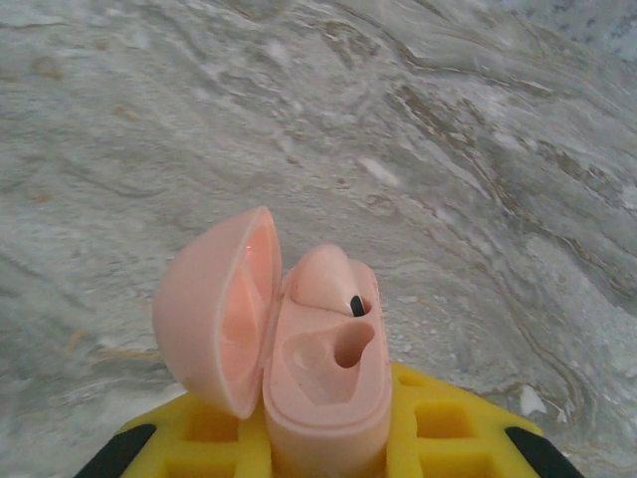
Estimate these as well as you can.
If a robot asked for the item further right, in the camera's view, chose wrongly, which did it take, the lid or the seated earbud at (x=323, y=283)?
Answer:
the lid
Measuring each object's horizontal distance from the right edge of the image, which is closer, the lid or the seated earbud at (x=323, y=283)?
Answer:
the seated earbud
